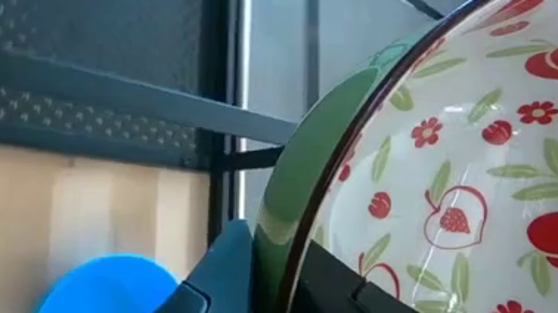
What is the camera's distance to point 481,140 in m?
0.140

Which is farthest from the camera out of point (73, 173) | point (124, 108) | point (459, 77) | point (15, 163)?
point (73, 173)

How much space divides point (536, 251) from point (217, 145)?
305 mm

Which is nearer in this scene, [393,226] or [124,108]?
[393,226]

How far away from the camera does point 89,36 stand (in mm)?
352

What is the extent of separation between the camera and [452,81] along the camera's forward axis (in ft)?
0.417

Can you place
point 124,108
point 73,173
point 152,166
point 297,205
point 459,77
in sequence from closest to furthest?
point 297,205
point 459,77
point 124,108
point 73,173
point 152,166

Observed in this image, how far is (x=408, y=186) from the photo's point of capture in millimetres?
138

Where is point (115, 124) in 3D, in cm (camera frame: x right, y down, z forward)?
(-12.7, -2.5, 36.2)

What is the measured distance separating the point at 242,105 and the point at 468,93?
0.319m

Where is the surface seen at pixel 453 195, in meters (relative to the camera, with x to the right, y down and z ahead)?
(0.050, 0.011, 0.144)

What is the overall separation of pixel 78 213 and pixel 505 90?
293 millimetres

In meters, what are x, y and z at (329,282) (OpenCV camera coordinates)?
(0.008, 0.020, 0.076)

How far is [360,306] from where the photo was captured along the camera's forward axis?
0.069m

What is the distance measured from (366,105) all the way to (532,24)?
0.064m

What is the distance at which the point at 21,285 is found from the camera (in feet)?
0.989

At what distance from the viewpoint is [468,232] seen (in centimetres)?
14.7

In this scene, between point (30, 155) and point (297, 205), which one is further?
point (30, 155)

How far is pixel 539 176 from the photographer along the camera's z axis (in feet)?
0.473

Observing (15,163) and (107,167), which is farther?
(107,167)

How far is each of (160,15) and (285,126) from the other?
0.628 ft

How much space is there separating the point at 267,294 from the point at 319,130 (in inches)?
1.22

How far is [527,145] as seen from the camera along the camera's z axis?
14.2 cm
